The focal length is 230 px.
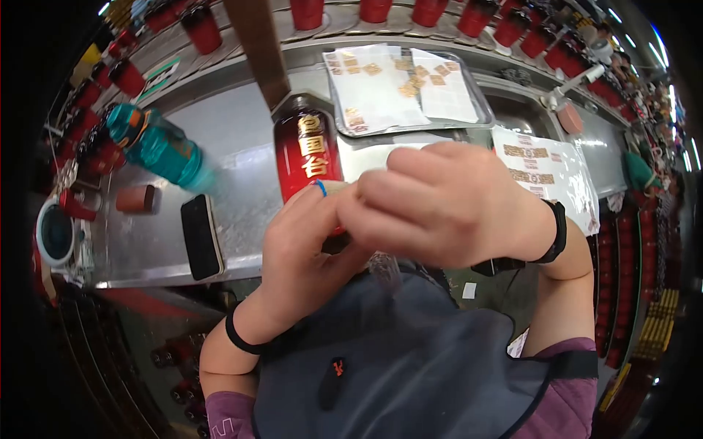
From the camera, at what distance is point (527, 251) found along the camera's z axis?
0.149m

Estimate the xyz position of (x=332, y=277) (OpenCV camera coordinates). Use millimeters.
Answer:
(-29, 42, 167)

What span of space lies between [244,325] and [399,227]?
0.644ft

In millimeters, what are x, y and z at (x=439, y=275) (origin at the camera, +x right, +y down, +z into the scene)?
(158, 120, 481)

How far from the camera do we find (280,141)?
25.4cm

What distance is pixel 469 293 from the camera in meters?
1.059

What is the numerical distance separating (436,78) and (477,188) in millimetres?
469

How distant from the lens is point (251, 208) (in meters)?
0.352

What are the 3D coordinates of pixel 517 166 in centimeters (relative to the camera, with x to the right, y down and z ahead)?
(33.8, -12.8, 42.3)

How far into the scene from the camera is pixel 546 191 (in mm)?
431

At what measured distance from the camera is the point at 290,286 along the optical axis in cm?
15.5

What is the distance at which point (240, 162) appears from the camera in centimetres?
36.2

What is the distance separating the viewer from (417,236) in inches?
4.32

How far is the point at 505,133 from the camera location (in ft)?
1.387
